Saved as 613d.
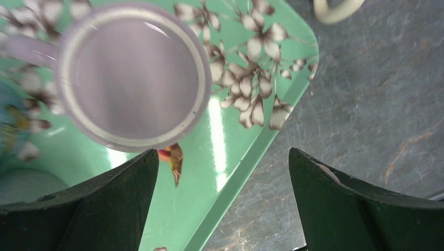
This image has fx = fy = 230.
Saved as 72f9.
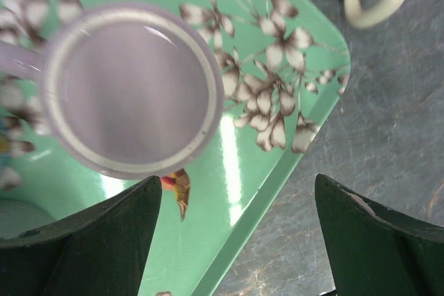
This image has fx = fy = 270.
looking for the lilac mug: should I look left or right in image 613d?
Left.

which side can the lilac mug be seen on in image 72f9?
Left.

